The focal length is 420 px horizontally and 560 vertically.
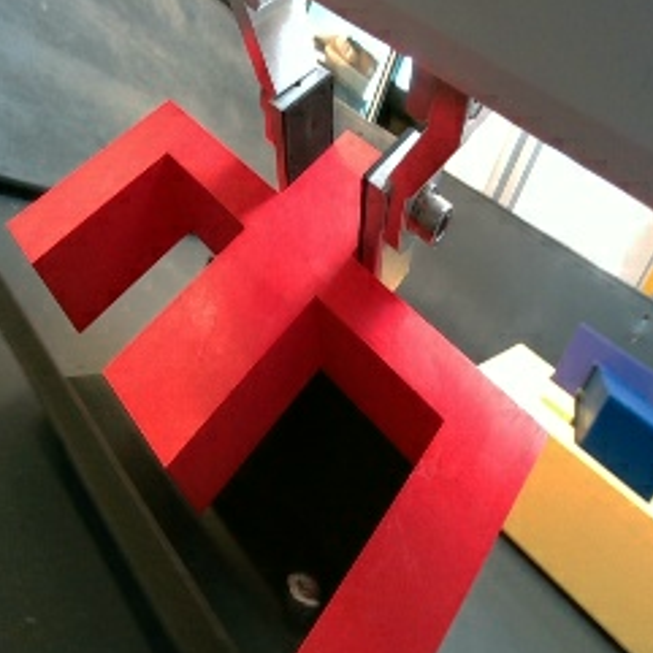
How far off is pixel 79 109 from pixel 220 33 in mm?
204

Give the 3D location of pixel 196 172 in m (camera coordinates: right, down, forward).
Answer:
(-0.044, -0.039, 0.142)

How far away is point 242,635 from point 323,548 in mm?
43

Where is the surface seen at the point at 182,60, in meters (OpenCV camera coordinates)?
(-0.131, -0.182, 0.381)

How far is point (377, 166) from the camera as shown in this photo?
115 millimetres

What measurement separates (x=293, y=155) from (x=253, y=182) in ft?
0.050

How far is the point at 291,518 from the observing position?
0.152 meters

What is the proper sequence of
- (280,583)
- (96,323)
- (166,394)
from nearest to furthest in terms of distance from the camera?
(166,394) → (280,583) → (96,323)

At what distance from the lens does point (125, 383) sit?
4.22 inches

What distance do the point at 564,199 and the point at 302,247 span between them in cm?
57.5

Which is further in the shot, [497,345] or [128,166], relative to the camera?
[497,345]

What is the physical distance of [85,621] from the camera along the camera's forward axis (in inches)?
3.97

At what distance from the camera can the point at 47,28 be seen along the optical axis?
0.275 metres

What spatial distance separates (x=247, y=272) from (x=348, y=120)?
0.559m

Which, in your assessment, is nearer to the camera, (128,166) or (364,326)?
(364,326)

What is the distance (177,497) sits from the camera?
13.3 cm

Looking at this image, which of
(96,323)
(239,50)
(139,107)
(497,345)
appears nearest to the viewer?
(96,323)

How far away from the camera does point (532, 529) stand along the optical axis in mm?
231

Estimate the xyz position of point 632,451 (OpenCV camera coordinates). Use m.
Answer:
(0.159, 0.049, 0.221)

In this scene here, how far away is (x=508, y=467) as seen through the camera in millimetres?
99

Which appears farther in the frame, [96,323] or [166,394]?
[96,323]

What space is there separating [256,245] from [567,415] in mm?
257

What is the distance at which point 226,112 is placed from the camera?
422mm
